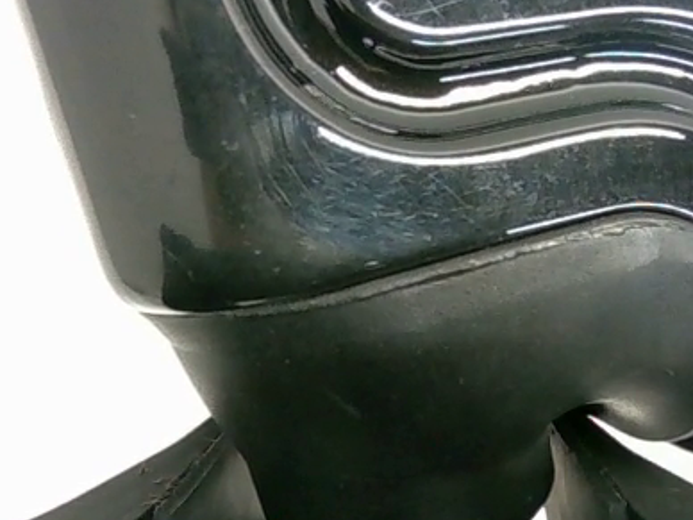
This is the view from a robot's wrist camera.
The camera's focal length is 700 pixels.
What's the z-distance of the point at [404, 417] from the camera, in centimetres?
around 9.3 centimetres
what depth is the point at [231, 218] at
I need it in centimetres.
around 8.5 centimetres
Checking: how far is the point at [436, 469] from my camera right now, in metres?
around 0.095 metres
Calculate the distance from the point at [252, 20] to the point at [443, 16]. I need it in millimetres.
around 22 millimetres
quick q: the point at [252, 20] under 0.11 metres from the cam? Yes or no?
yes
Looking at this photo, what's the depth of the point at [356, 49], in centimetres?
around 8.4 centimetres
